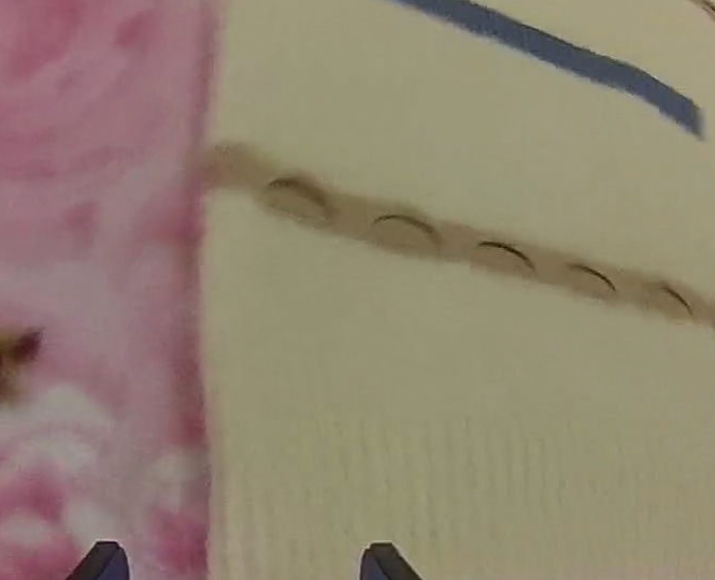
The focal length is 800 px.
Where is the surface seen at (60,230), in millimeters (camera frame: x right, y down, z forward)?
(-72, -16, 188)

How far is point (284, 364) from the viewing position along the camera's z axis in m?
0.20

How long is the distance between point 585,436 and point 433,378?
5.4 cm

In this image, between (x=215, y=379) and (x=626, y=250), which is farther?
(x=626, y=250)

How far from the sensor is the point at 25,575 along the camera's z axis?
148 mm

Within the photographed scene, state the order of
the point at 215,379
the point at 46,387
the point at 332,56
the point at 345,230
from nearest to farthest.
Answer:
the point at 46,387, the point at 215,379, the point at 345,230, the point at 332,56

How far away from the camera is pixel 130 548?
0.16 meters

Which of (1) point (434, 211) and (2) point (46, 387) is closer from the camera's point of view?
(2) point (46, 387)

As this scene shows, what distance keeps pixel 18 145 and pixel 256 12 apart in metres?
0.10

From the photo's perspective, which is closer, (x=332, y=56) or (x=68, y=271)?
(x=68, y=271)

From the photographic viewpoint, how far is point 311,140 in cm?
24.1

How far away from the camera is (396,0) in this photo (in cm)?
29.2

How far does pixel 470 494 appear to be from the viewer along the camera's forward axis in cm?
20.9

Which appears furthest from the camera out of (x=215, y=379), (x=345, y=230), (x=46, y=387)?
(x=345, y=230)

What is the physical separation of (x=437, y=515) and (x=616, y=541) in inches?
2.53

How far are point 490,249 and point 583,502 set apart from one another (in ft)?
0.27

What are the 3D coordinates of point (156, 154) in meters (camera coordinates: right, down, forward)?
(-0.054, -0.038, 0.213)

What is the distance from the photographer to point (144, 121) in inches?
8.51

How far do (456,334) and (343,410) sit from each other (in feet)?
0.15

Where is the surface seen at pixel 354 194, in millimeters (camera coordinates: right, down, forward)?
(-1, -28, 238)

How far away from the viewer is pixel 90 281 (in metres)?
0.19

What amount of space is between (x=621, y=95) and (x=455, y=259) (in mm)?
142

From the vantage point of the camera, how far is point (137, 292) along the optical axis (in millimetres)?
192
